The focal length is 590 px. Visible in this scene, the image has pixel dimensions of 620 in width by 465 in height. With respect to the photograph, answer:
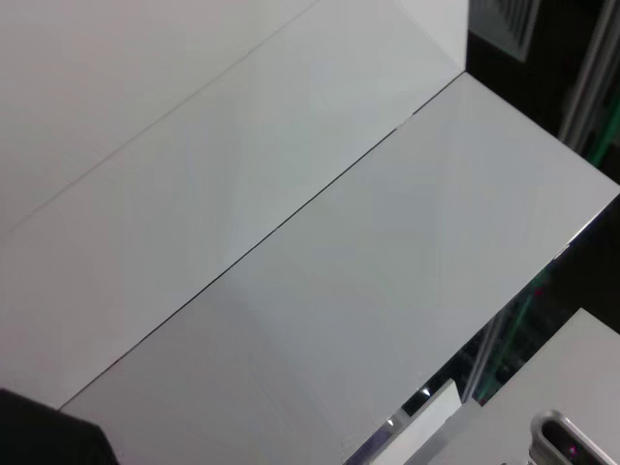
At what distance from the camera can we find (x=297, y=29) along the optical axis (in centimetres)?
84.5

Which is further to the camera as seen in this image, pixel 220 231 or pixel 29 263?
pixel 220 231

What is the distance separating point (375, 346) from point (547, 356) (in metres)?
0.760

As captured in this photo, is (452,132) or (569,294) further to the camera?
(569,294)

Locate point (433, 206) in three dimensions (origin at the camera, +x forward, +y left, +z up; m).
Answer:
(1.111, -0.244, 0.054)

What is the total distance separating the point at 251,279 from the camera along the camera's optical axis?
3.507ft

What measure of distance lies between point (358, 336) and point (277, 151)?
1.134 ft

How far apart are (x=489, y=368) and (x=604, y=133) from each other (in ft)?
4.588

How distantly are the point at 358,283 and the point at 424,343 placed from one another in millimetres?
153

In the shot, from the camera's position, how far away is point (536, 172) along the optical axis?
44.57 inches

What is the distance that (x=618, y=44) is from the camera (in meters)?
2.329

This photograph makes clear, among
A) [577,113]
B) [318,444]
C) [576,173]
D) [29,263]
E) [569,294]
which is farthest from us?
[569,294]

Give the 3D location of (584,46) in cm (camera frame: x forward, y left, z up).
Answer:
(263.4, -124.1, 83.8)

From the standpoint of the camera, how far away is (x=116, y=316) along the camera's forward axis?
0.960 m

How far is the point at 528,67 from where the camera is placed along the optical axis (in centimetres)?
294.3

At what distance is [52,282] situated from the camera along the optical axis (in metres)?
0.832

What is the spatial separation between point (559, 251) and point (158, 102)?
0.735 m

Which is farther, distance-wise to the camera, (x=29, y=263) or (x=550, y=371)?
(x=550, y=371)

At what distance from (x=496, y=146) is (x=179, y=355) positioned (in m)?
0.716

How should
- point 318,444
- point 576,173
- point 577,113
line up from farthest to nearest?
point 577,113 > point 576,173 > point 318,444

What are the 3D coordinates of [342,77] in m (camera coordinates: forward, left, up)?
(0.982, -0.064, 0.262)

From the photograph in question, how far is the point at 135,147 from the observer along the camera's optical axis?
0.780 metres

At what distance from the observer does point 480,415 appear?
58.95 inches
